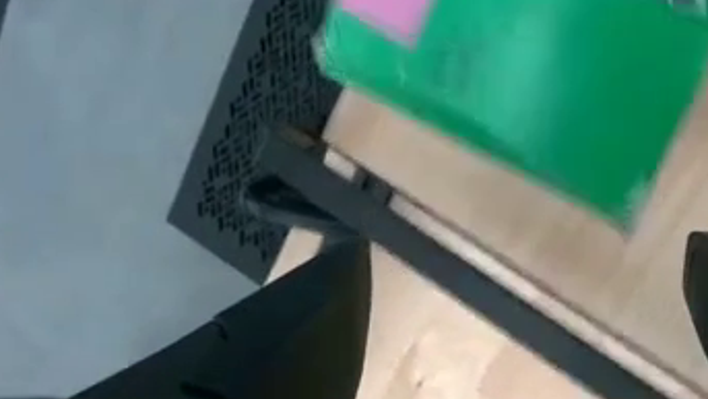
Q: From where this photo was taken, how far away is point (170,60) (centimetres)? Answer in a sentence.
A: Looking through the camera, point (170,60) is about 139.5 cm away.
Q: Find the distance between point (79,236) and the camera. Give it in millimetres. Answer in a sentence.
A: The camera sees point (79,236) at a depth of 1571 mm.
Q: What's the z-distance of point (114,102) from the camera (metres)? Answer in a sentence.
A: The estimated depth of point (114,102) from the camera is 1.471 m.
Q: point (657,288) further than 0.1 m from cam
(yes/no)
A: Yes.
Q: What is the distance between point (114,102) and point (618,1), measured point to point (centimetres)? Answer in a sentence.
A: The straight-line distance between point (114,102) and point (618,1) is 147.1 cm.
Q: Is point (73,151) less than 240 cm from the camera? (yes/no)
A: Yes.
